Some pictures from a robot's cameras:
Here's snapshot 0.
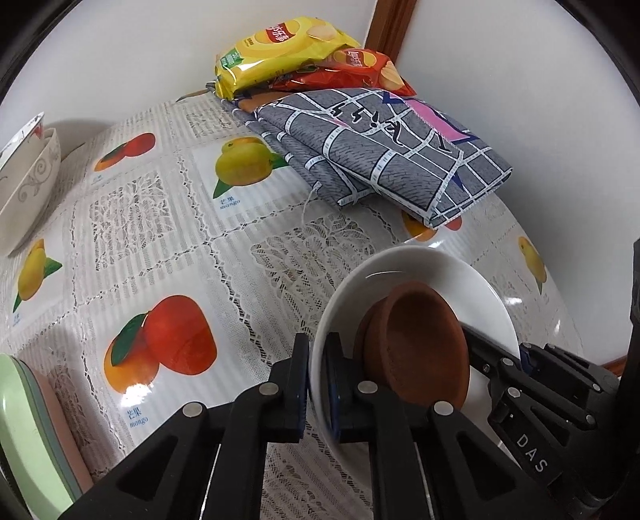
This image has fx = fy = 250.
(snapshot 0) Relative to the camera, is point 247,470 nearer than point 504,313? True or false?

true

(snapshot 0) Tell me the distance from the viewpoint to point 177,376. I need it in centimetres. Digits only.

12.1

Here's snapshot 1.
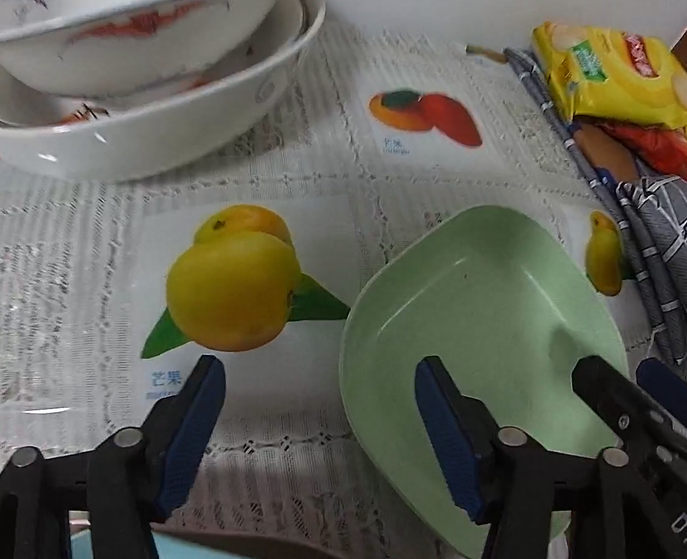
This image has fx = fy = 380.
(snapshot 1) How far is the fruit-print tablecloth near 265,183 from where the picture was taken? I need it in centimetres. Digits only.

17.4

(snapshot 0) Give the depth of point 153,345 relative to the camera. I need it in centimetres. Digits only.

12.4

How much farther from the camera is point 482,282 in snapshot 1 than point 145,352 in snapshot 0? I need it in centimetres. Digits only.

6.3

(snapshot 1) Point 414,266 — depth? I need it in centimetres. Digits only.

15.5

